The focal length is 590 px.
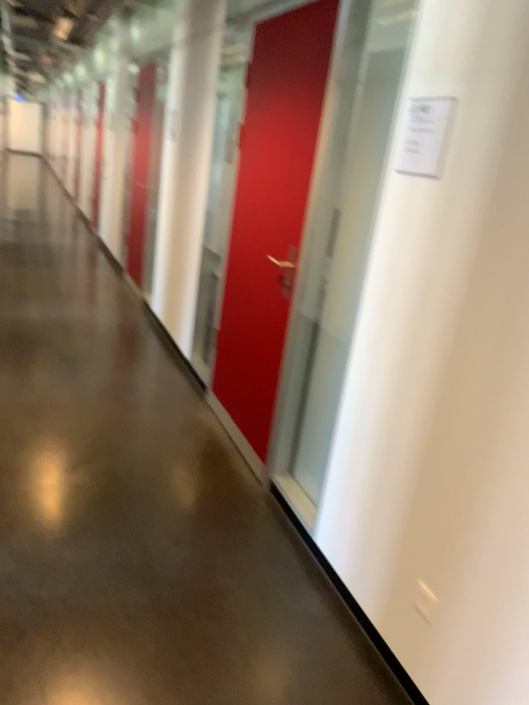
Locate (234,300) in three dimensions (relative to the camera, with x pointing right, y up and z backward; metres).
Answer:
(-0.14, 0.22, -2.91)

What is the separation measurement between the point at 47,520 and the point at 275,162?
177 cm

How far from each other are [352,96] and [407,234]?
0.81 metres

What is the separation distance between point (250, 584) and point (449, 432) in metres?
0.99

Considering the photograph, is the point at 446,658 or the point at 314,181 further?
the point at 314,181

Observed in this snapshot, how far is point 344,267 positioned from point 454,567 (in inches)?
47.9

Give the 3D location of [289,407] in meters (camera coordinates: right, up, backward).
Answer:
(0.12, -0.29, -2.69)

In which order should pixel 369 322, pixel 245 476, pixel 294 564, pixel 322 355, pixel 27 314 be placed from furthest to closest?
pixel 27 314 > pixel 245 476 > pixel 322 355 > pixel 294 564 > pixel 369 322

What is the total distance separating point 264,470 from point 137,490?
621mm

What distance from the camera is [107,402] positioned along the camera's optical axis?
11.4 ft

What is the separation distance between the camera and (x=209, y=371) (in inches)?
131

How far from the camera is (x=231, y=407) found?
3.11m

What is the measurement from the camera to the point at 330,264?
2479 millimetres

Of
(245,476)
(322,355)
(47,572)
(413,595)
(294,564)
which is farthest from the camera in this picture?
(245,476)

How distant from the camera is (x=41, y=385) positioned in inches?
138

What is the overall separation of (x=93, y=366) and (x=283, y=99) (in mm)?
2237

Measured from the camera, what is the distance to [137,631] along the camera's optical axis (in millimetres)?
1891

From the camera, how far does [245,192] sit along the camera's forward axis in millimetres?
2832

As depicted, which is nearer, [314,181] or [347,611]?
[347,611]

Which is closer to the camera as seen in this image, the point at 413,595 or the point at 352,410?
the point at 413,595

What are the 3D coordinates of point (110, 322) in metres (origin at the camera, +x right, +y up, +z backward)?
(-1.26, 0.19, -4.84)

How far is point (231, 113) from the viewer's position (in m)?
3.62

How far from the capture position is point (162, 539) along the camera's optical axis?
233 centimetres
